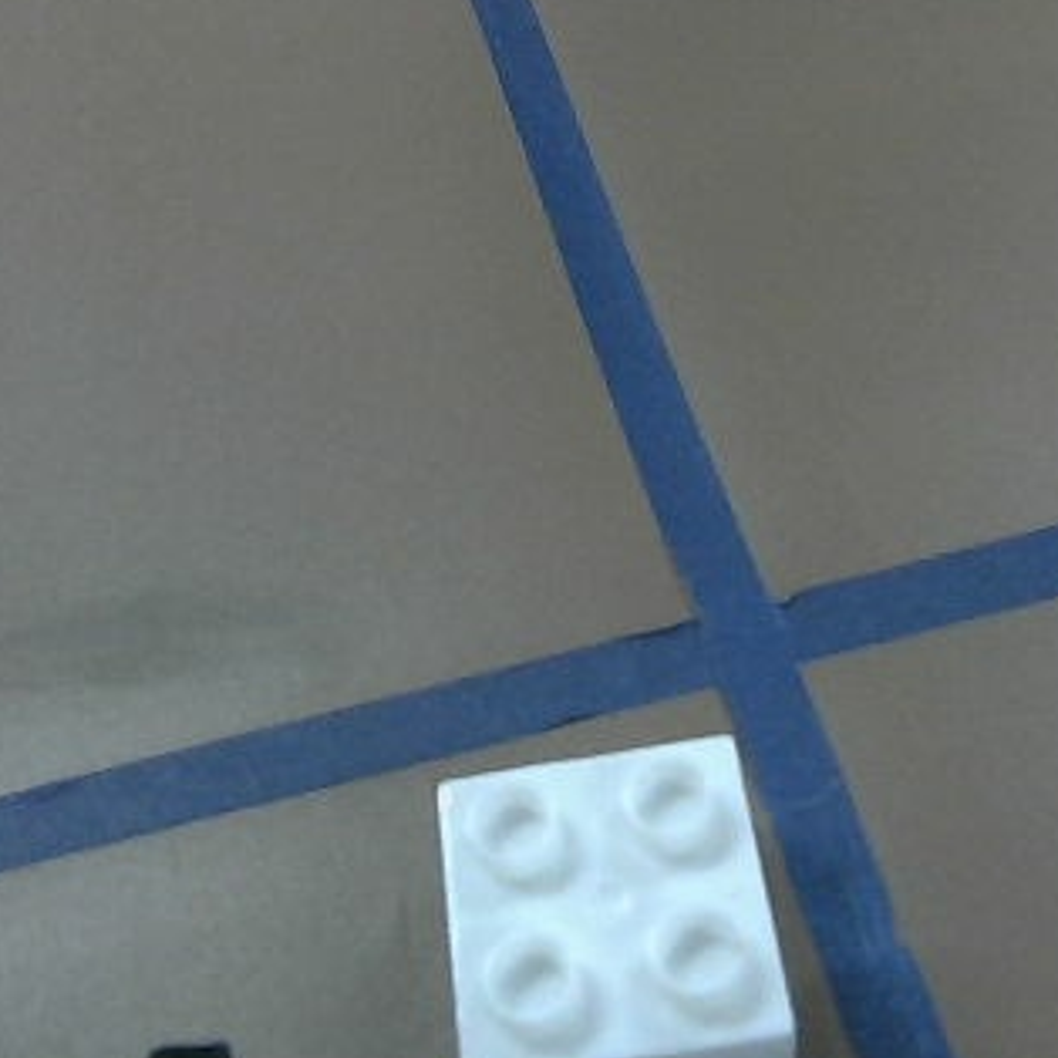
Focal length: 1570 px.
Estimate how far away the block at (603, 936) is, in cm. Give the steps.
Real size ~ 3.1 cm
Endpoints: (454, 961), (770, 909)
Apparent size = sqrt((770 - 454)**2 + (961 - 909)**2) = 320 px
Depth = focal length * real size / apparent size = 1570 * 3.1 / 320 = 15.2 cm
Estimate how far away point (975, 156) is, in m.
0.24
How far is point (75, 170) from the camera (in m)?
0.26
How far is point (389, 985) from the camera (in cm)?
17.2
